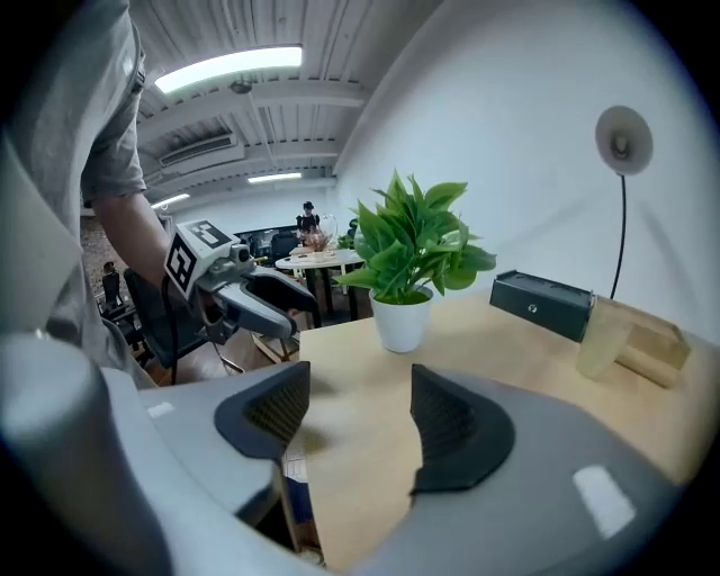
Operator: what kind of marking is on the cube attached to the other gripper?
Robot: Black and white square fiducial-style markers
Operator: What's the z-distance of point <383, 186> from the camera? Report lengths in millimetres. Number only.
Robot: 1660
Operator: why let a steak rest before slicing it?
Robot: Resting helps the meat hold on to its juices, so less runs out when you cut it.
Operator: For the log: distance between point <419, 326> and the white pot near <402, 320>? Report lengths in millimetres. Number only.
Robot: 33
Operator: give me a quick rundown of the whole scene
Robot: A wide fisheye view from a gripper looks over a light wood table with a leafy plant, a dark box, a translucent cup and a wooden block-like item, with a lamp by the wall. A person in a grey shirt on the left holds another gripper. Behind them is a room with a white table, chairs and strip lights on the ceiling.
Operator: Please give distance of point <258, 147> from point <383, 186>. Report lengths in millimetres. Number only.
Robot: 2660
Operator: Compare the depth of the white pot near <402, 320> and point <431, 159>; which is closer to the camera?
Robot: white pot near <402, 320>
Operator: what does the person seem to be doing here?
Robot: They seem to be using hand-held grippers at a table, likely to record a manipulation demo.
